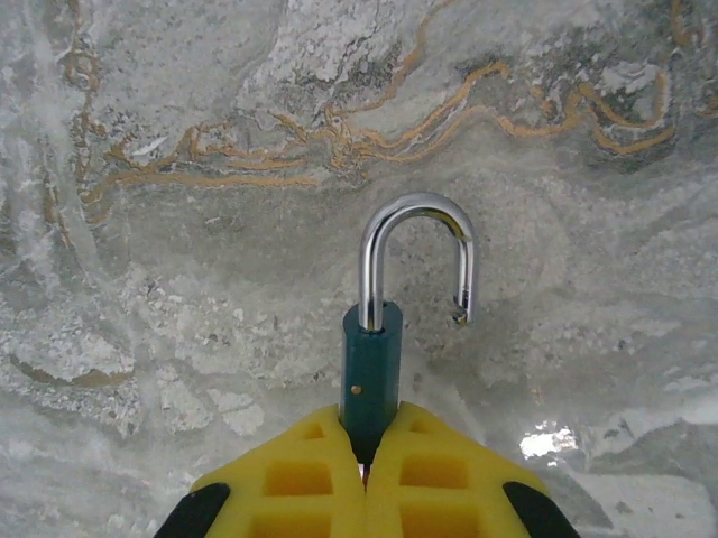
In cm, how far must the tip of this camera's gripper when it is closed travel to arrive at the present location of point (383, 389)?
1.8

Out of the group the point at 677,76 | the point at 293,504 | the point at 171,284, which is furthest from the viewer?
the point at 171,284

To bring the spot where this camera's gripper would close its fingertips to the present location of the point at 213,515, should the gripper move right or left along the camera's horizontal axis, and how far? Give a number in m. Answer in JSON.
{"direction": "left", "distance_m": 0.020}

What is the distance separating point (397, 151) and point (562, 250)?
1.83 inches

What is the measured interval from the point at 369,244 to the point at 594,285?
60mm

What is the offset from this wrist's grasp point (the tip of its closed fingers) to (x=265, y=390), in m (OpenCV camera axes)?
(-0.027, -0.002, 0.026)

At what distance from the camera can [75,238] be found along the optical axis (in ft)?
0.402

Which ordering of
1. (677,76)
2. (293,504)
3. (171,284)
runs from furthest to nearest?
(171,284) → (677,76) → (293,504)

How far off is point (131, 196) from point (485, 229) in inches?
3.71

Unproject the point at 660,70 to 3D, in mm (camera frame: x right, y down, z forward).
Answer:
(67, -45, 98)

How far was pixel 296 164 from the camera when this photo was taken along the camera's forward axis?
4.40 inches

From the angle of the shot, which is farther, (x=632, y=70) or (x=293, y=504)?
(x=632, y=70)

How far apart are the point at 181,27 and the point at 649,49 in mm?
113

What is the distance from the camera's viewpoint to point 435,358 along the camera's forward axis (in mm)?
112

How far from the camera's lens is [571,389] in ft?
0.354

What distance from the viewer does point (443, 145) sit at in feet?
0.348

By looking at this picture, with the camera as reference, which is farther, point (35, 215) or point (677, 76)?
point (35, 215)

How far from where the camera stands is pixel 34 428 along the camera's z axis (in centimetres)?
13.1

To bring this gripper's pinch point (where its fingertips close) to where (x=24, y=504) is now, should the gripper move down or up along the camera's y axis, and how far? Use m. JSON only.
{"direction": "down", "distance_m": 0.037}

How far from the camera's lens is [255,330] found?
0.387 feet

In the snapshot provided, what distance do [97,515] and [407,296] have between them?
11.5cm

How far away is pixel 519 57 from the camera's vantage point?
0.101 metres

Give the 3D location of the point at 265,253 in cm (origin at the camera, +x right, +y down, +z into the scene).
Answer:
(-2.5, -0.4, 11.5)

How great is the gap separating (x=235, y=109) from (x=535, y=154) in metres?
0.076

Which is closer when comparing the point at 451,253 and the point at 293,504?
the point at 293,504

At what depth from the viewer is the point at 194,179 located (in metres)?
0.116

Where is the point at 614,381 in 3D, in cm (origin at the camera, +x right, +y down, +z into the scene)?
(6.2, 2.8, 10.6)
